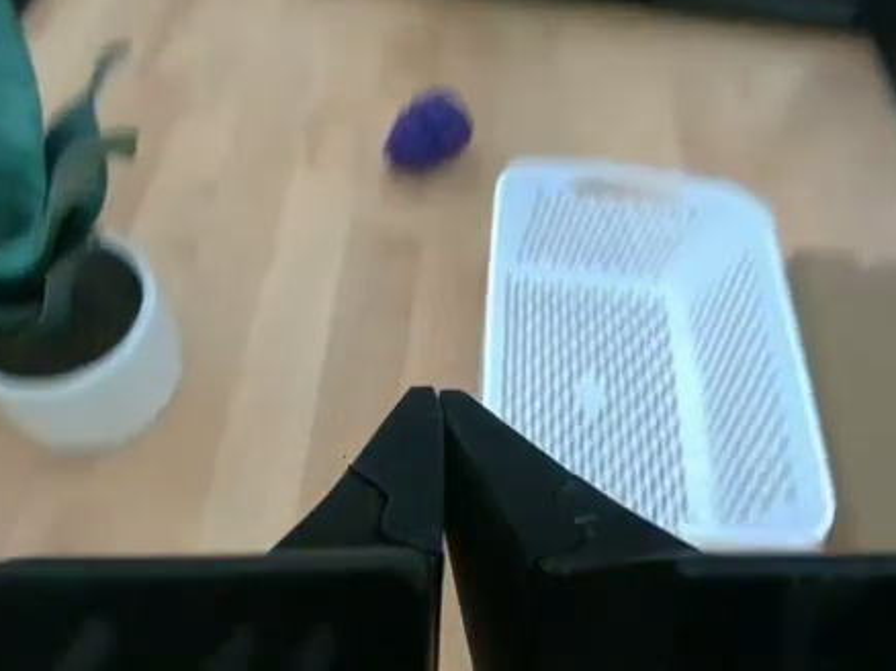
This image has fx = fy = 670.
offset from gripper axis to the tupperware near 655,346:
15.4 cm right, 10.3 cm down
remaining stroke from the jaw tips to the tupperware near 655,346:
27.5 cm
